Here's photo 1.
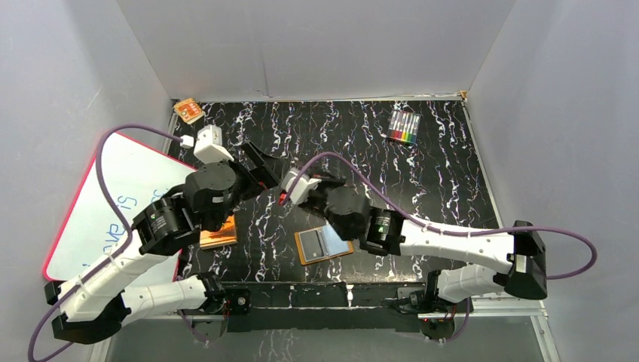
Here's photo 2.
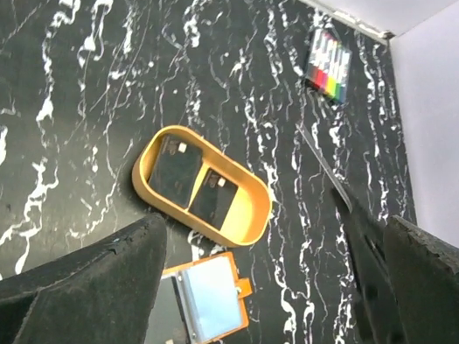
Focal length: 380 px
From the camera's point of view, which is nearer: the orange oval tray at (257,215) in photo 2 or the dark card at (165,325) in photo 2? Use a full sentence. In the comparison between the orange oval tray at (257,215) in photo 2 and the dark card at (165,325) in photo 2, the closer to the camera is the dark card.
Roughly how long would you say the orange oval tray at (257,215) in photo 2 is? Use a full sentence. The actual length of the orange oval tray at (257,215) in photo 2 is close to 7.6 in.
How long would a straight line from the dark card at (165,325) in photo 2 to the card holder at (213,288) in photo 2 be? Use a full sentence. Measured point to point, the dark card at (165,325) in photo 2 and the card holder at (213,288) in photo 2 are 2.9 in apart.
